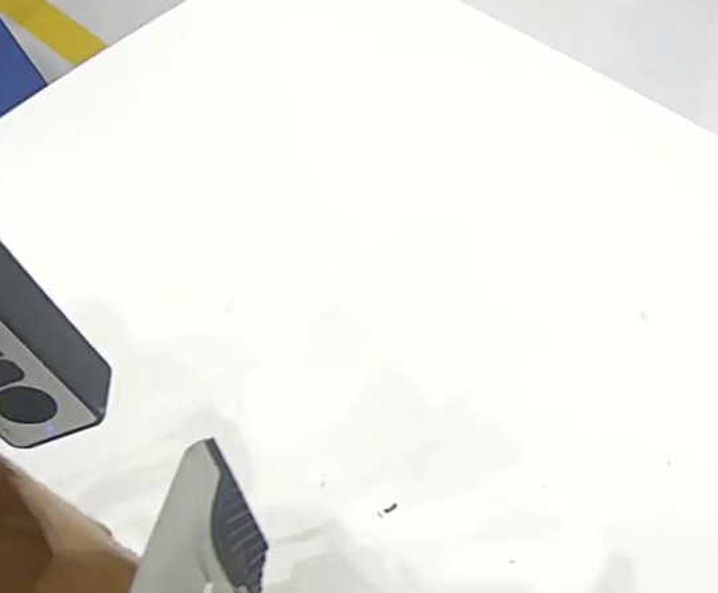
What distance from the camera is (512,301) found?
42.7cm

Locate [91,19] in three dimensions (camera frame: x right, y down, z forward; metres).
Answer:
(-0.698, -0.751, 2.029)

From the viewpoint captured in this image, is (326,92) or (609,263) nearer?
(609,263)

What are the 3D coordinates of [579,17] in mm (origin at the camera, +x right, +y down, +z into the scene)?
(604, -759, 1714)

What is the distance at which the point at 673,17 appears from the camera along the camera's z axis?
165.9cm

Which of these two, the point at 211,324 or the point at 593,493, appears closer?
the point at 593,493

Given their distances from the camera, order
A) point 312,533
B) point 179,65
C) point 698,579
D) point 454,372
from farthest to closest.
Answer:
point 179,65 → point 454,372 → point 312,533 → point 698,579

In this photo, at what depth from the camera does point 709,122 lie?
4.703 ft

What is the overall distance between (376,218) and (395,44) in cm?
19.9

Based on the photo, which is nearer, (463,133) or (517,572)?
(517,572)

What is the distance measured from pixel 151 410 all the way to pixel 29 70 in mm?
1281

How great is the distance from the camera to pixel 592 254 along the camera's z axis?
0.44 metres

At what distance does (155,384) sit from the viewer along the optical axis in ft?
1.44

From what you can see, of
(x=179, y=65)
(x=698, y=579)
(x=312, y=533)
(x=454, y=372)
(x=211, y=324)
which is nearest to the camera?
(x=698, y=579)

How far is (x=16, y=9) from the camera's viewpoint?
2125mm

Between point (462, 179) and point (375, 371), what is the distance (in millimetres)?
175

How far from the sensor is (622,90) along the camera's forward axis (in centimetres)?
52.7

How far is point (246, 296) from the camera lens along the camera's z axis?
46.8 centimetres

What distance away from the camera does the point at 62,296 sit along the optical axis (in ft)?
1.63

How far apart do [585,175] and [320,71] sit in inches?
9.85

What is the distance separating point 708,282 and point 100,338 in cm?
41.9

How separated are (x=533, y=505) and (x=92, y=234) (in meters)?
0.38

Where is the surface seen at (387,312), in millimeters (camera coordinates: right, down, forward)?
(25, 8, 440)
